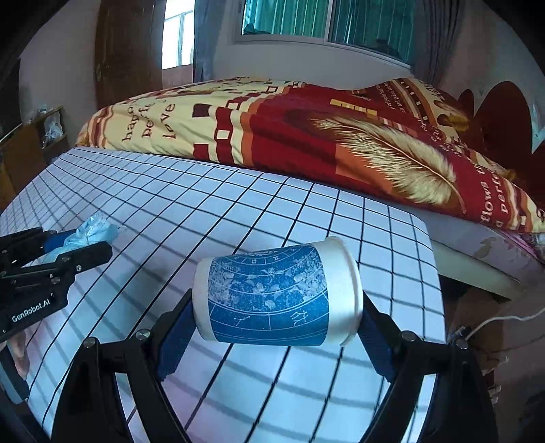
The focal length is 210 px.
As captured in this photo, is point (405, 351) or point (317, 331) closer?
point (405, 351)

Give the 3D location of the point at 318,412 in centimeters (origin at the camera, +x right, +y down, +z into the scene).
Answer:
(3.4, 13.8, 11.7)

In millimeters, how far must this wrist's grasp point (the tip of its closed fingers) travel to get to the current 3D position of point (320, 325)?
43

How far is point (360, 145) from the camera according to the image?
0.324 meters

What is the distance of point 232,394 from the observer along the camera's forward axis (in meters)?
0.126

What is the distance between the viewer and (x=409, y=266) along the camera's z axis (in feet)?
0.749

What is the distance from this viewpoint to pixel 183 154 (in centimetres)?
41.3

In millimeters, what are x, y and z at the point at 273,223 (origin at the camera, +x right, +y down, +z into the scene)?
(-2, -15, 270)

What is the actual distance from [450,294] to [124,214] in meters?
1.053

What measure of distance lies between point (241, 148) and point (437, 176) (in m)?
0.381

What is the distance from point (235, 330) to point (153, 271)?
0.159 meters

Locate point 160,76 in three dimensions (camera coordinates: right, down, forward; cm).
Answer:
(-143.1, -198.1, 175.5)

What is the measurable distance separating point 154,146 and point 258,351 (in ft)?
1.642

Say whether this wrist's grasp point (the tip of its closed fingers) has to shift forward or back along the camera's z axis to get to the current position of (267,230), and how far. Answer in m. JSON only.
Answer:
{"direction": "forward", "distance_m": 0.130}

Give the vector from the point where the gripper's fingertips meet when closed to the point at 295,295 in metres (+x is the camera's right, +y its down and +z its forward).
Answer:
(0.008, -0.008, -0.035)

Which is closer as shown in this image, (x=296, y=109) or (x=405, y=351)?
(x=405, y=351)

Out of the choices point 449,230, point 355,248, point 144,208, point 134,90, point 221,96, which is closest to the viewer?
point 355,248

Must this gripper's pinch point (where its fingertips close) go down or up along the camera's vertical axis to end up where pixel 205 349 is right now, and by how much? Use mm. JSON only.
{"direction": "down", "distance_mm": 60}

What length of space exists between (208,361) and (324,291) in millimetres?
121

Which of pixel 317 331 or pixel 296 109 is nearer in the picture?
pixel 317 331

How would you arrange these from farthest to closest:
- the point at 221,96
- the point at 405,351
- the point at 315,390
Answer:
the point at 221,96 → the point at 315,390 → the point at 405,351

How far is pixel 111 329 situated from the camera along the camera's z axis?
146 millimetres

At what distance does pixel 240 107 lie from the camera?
1.241 feet

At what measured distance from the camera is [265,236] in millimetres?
252

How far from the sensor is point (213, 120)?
1.207ft

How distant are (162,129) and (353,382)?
0.579 metres

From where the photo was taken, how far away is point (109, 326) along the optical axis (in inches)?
5.79
